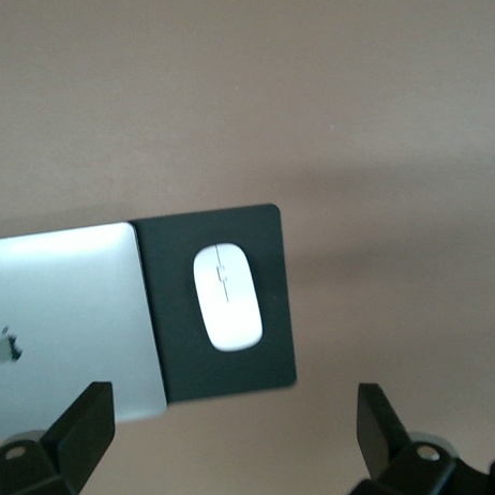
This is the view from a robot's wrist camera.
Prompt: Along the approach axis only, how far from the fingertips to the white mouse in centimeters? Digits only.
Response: 26.3

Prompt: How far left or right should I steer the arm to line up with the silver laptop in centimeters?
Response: left by 22.9

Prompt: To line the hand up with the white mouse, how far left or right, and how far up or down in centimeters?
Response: left by 2.9, up by 0.6

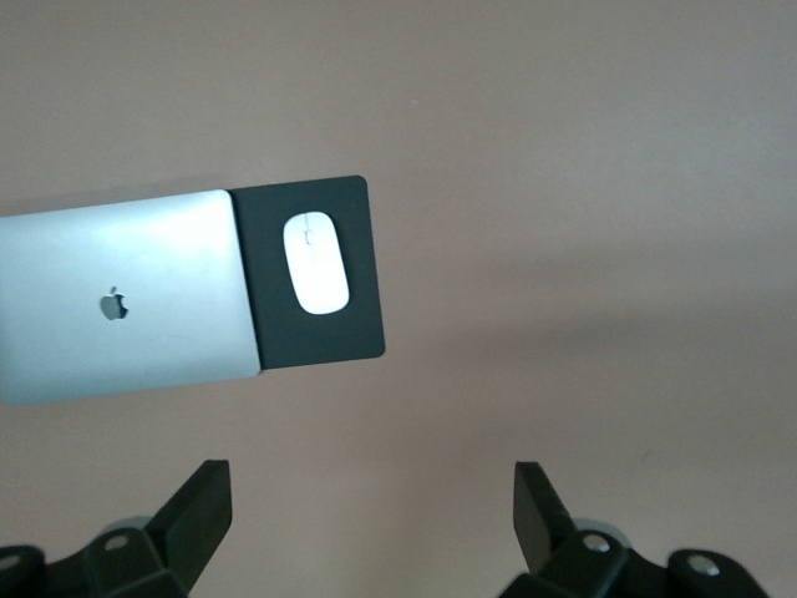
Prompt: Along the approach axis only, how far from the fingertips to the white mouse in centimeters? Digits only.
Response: 37.8

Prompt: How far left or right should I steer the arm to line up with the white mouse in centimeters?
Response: left by 8.5

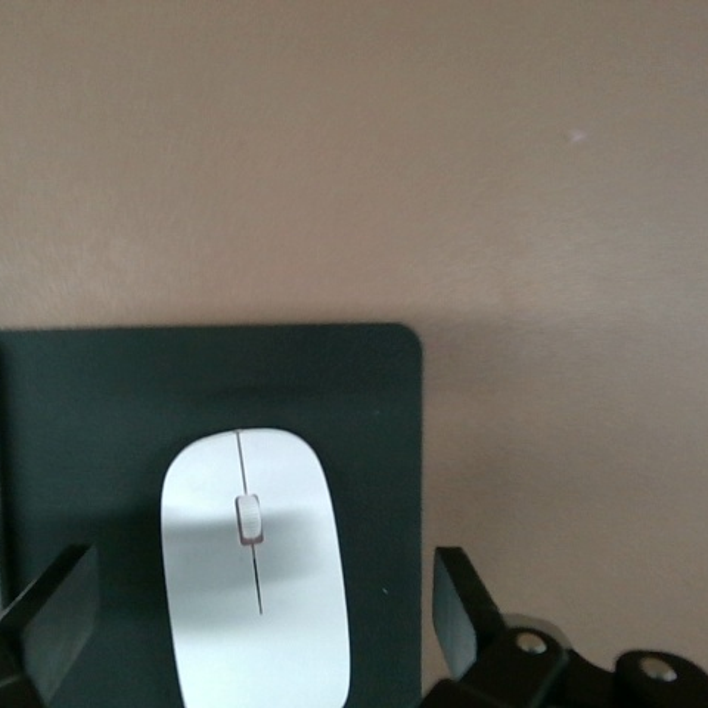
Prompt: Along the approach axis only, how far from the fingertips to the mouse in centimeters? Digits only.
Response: 3.3

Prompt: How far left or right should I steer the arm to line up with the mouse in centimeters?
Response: left by 0.5

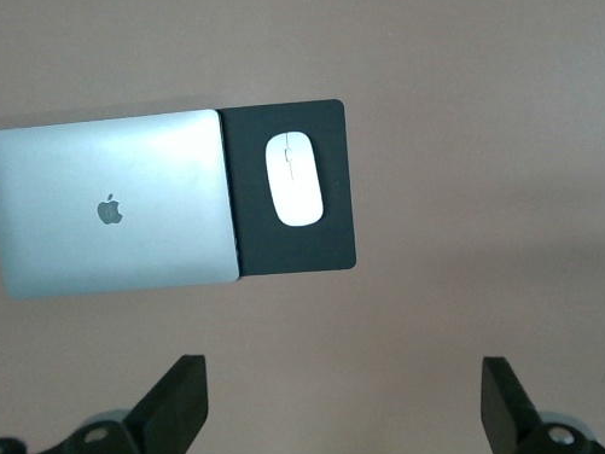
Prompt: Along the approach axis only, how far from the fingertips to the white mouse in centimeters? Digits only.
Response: 40.1

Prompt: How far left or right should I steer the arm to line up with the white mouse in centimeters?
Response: left by 8.6

